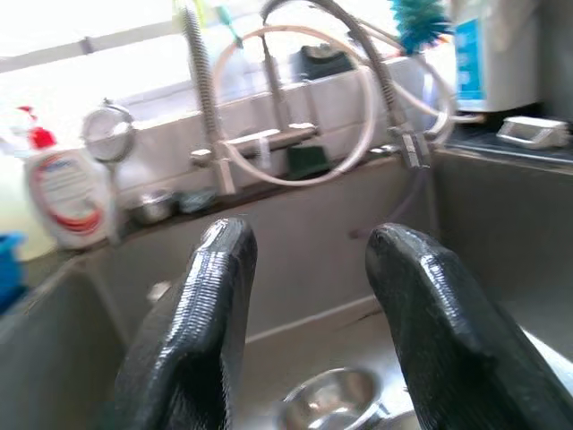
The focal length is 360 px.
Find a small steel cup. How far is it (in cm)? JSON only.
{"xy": [333, 410], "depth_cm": 39.1}
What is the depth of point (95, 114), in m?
0.48
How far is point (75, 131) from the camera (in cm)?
47.9
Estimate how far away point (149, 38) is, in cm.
48.9
